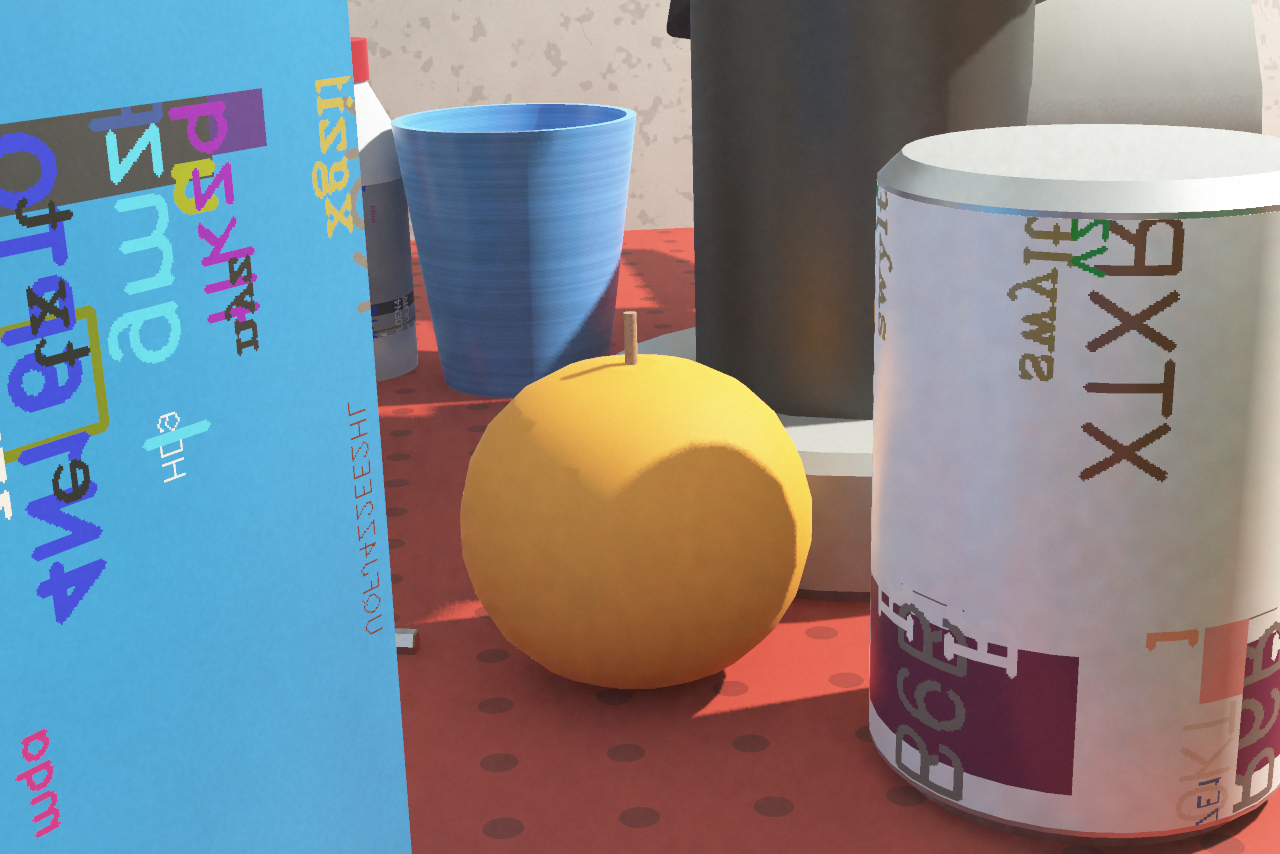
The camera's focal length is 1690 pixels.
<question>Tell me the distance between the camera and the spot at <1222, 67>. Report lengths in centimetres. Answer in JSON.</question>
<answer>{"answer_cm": 39.8}</answer>
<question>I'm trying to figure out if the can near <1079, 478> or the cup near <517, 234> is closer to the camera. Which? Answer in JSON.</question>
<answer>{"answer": "can"}</answer>
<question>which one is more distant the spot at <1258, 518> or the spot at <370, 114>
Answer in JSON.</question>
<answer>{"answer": "spot at <370, 114>"}</answer>
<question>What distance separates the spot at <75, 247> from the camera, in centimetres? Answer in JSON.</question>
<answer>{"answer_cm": 16.3}</answer>
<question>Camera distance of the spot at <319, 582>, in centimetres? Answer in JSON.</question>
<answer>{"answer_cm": 19.8}</answer>
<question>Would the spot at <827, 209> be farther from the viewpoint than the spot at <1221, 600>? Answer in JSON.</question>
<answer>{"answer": true}</answer>
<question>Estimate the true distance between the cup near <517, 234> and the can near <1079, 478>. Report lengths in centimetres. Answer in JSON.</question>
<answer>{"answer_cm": 29.1}</answer>
